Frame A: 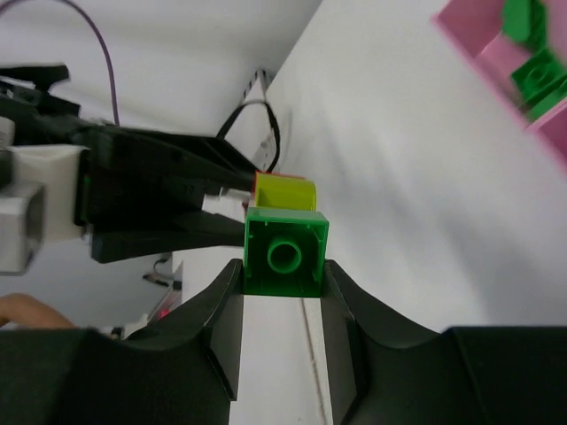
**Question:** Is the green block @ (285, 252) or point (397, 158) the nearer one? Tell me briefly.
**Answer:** Looks like the green block @ (285, 252).

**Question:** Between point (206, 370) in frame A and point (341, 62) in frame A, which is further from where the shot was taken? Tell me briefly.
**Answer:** Point (341, 62) in frame A.

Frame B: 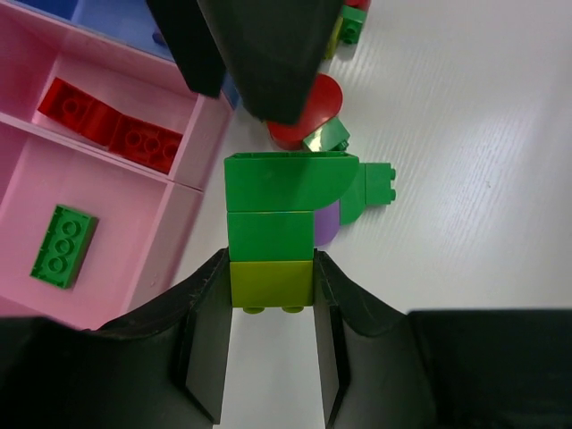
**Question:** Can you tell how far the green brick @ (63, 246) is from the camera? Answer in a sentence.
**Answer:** It's about 0.29 m away.

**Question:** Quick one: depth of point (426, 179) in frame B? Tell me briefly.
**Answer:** 0.29 m or so.

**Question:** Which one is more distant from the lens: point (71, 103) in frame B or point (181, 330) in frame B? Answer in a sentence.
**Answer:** It's point (71, 103) in frame B.

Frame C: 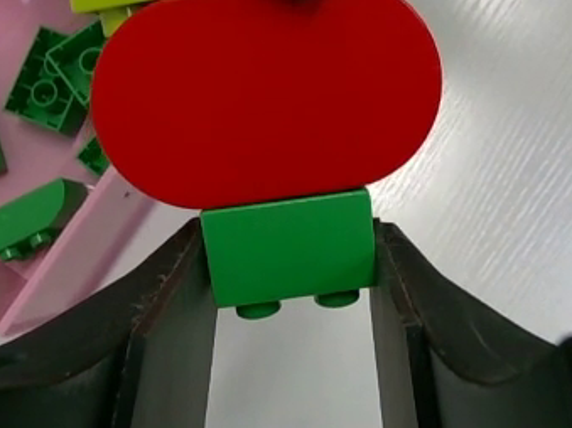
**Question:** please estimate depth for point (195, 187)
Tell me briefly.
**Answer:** Looks like 0.12 m.

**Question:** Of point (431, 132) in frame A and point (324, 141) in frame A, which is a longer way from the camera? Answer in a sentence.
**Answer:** That would be point (324, 141) in frame A.

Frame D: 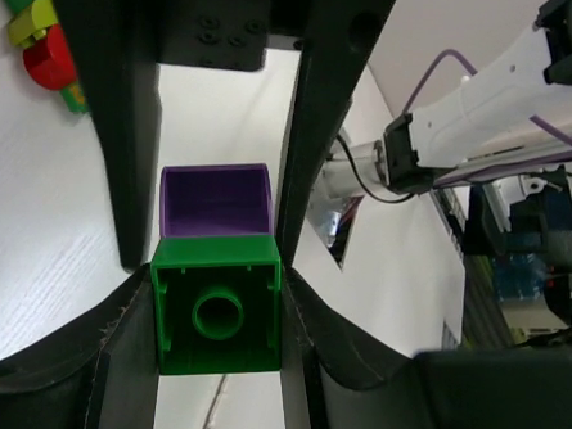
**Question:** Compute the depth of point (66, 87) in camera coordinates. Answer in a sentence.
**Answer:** I'd say 0.35 m.

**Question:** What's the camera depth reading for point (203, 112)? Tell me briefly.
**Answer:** About 0.49 m from the camera.

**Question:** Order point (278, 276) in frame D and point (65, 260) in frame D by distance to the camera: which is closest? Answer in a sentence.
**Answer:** That's point (278, 276) in frame D.

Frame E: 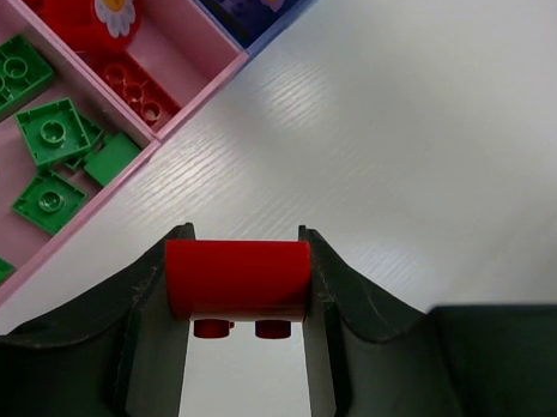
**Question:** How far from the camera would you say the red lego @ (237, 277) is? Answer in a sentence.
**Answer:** I'd say 0.11 m.

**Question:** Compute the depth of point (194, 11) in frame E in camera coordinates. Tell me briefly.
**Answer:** 0.27 m from the camera.

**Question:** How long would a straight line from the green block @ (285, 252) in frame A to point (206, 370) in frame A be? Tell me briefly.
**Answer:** Just about 0.08 m.

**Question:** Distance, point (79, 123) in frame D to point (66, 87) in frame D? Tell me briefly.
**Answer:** Somewhere around 0.03 m.

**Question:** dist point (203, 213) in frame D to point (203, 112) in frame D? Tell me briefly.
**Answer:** Best guess: 0.37 m.

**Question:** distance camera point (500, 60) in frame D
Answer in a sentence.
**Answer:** That's 0.47 m.

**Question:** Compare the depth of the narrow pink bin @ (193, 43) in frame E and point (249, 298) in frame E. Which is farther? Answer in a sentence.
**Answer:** It would be the narrow pink bin @ (193, 43) in frame E.

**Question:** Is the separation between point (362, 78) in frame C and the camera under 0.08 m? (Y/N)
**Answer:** N.

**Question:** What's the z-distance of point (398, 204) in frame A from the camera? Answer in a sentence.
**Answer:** Its depth is about 0.39 m.

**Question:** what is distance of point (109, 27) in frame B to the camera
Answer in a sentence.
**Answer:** I'd estimate 0.30 m.

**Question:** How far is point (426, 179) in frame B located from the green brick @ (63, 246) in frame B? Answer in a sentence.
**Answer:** That's roughly 0.31 m.

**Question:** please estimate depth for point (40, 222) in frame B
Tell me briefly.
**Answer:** Roughly 0.30 m.

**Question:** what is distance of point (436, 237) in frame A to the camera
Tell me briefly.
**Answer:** About 0.34 m.

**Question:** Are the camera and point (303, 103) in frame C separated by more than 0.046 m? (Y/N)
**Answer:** Y.

